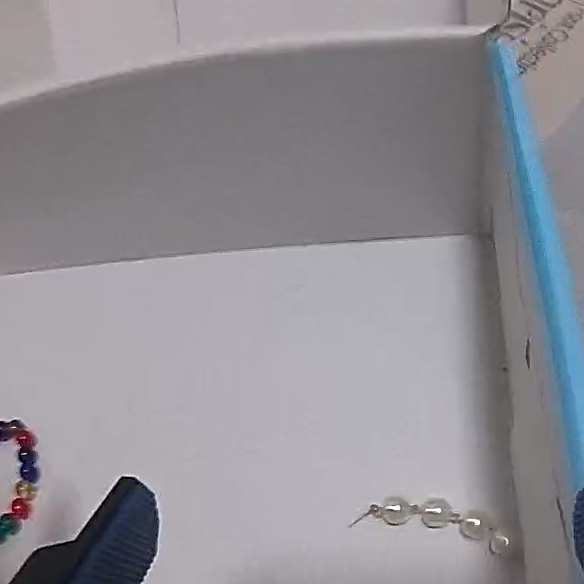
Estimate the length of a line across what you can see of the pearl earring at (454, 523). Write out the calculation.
Real size ≈ 5.7 cm
Endpoints: (368, 506), (506, 534)
Size in pixels = sqrt((506 - 368)^2 + (534 - 506)^2) = 141 px
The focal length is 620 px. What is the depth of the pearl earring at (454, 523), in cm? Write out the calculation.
Depth = focal length * real size / size in pixels = 620 * 5.7 / 141 = 25.1 cm
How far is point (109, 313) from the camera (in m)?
0.320
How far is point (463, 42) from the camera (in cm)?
22.2
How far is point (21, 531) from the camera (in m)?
0.255
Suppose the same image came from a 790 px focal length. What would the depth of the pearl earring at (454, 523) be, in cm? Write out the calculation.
Depth = focal length * real size / size in pixels = 790 * 5.7 / 141 = 31.9 cm
